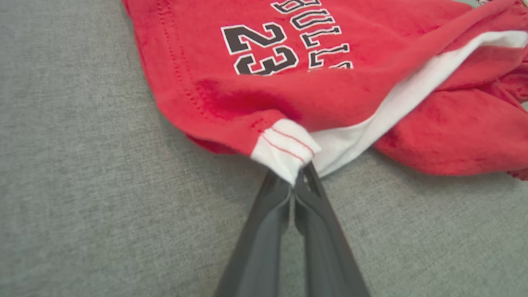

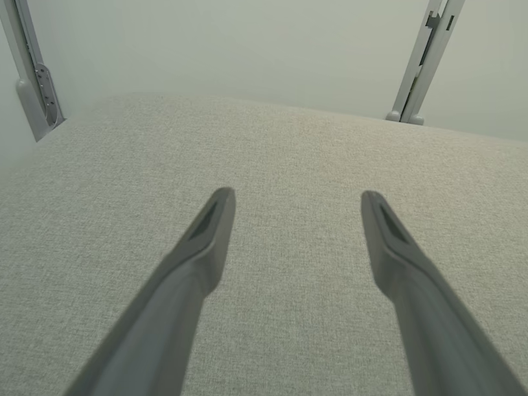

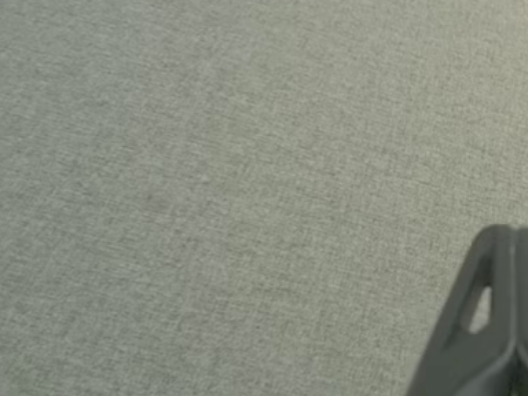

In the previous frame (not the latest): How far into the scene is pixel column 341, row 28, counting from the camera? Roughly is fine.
approximately 74 centimetres
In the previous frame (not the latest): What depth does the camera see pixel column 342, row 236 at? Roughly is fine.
approximately 29 centimetres
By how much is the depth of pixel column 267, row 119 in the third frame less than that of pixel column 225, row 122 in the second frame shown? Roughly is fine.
15 centimetres
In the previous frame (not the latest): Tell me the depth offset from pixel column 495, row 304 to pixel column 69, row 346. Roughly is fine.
approximately -3 centimetres
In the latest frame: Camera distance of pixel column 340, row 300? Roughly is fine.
approximately 23 centimetres
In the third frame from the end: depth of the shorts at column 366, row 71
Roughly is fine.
approximately 11 centimetres
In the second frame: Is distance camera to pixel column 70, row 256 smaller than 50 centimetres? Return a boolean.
true
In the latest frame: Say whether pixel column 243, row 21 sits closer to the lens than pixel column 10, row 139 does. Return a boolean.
false
